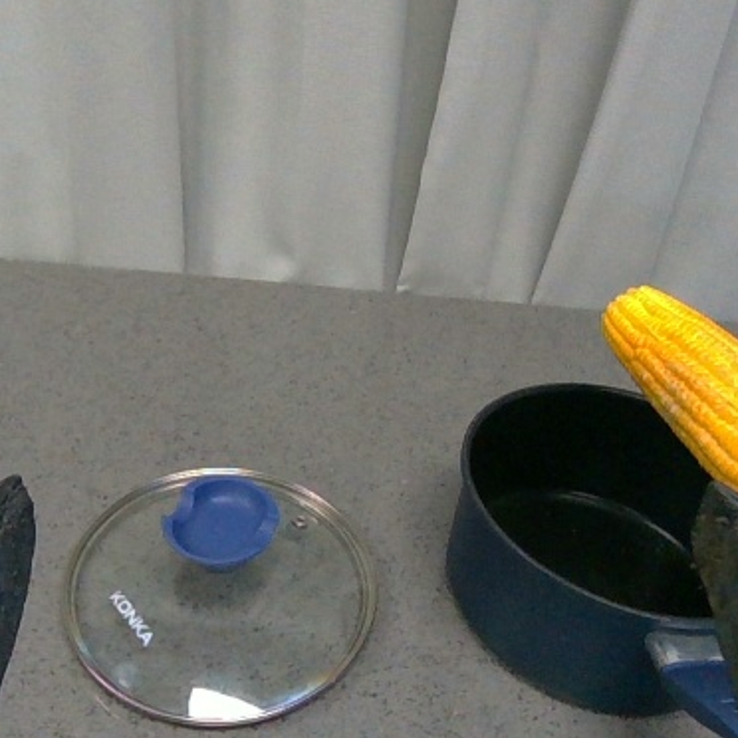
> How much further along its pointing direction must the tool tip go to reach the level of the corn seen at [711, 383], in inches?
6.9
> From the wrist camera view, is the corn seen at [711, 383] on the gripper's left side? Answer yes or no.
no
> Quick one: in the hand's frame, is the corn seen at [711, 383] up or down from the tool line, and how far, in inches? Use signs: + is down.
3.4
